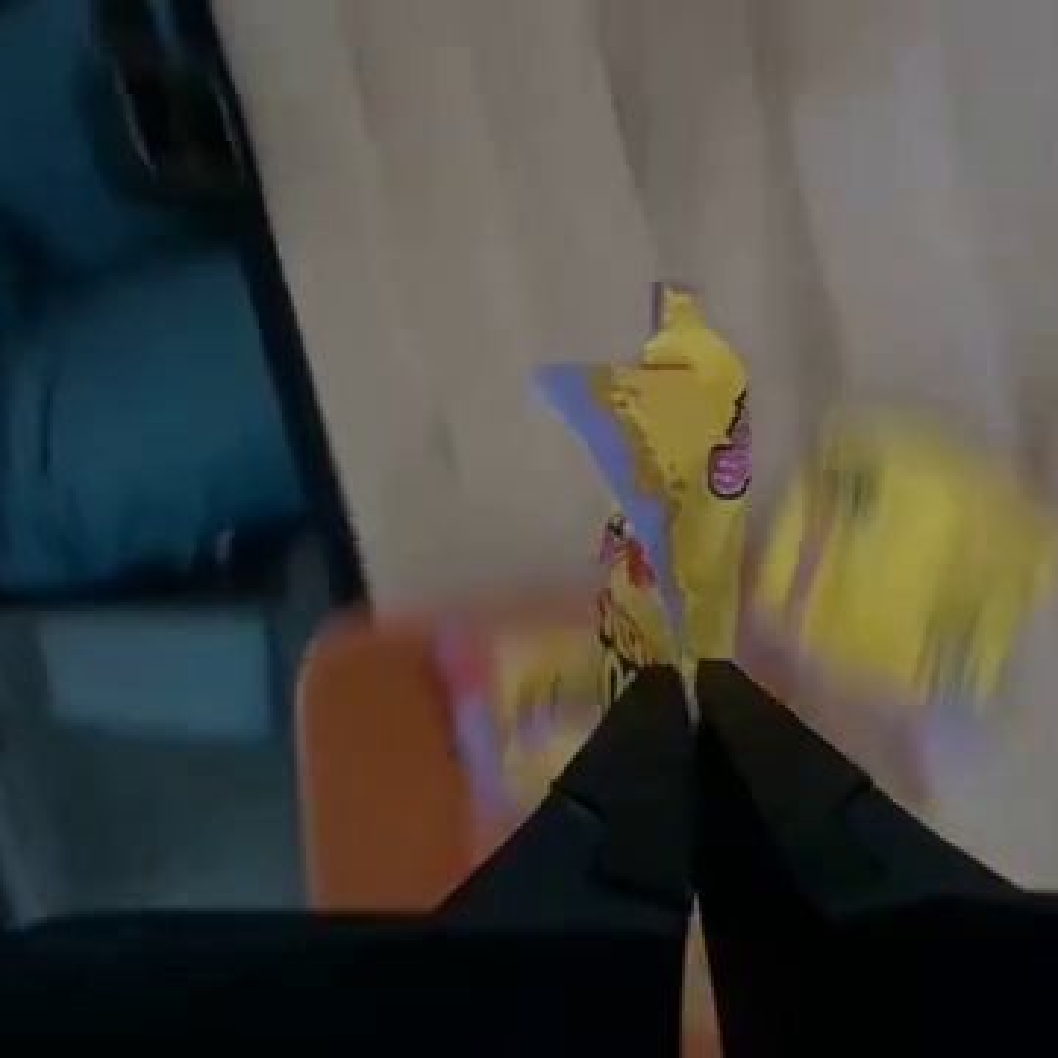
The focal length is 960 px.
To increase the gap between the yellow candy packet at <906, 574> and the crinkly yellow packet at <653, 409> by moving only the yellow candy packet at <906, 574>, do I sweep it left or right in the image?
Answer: Right
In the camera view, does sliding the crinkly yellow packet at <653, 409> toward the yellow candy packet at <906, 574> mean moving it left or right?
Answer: Right
